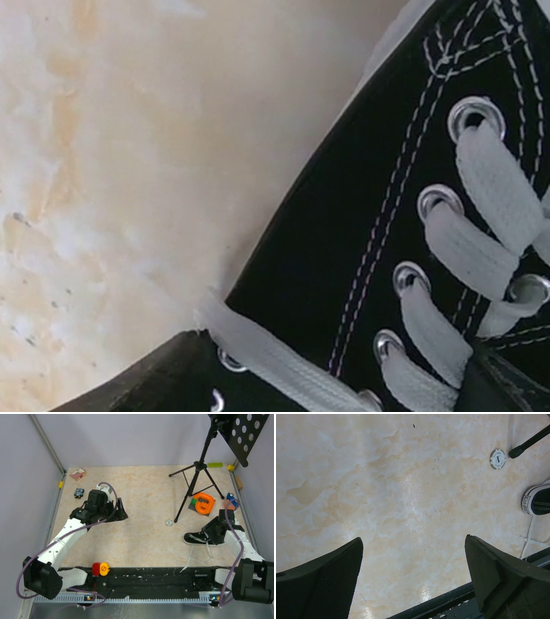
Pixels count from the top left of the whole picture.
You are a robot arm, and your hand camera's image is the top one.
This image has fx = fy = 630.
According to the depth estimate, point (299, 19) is 0.147 m from the camera.
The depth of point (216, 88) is 0.162 m.
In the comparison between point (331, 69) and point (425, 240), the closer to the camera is point (425, 240).
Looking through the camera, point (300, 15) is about 0.147 m away.
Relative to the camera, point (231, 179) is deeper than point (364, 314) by 0.046 m.
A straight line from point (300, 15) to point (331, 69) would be 0.014 m long.
